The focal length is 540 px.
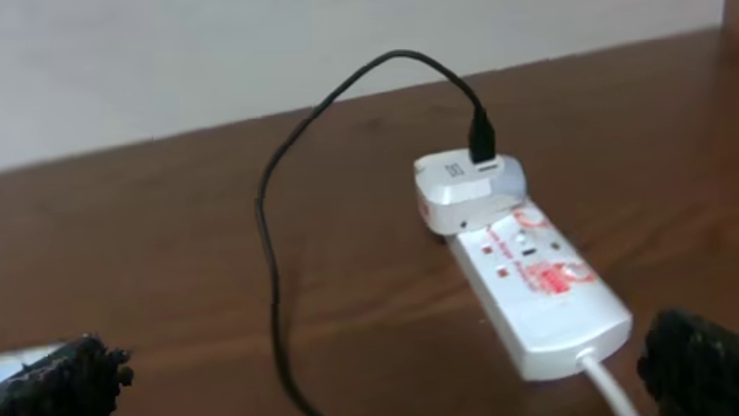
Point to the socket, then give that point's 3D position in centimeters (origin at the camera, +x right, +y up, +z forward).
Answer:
(538, 278), at (9.5, -3.9, 30.5)

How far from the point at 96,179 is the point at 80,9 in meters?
0.169

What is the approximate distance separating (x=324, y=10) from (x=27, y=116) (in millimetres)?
336

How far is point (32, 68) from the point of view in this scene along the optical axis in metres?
0.530

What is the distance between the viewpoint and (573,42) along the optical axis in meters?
0.625

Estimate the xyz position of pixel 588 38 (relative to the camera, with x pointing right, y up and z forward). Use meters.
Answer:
(0.260, 0.201, 0.628)

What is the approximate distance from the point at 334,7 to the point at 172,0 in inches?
6.46

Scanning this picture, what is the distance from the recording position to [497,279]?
31.0 centimetres

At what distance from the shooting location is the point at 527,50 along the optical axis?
62.1cm

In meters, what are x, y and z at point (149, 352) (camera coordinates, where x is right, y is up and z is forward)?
(-0.136, -0.088, 0.331)

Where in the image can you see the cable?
(273,261)

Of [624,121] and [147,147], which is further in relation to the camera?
[147,147]

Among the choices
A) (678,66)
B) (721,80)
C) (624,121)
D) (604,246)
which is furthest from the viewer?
(678,66)

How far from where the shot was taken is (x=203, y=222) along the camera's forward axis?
44.2 centimetres

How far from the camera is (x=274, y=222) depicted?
16.96 inches

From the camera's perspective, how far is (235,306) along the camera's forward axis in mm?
354

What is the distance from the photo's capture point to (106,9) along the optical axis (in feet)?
1.686

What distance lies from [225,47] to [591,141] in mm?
374

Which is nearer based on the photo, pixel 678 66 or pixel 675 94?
pixel 675 94
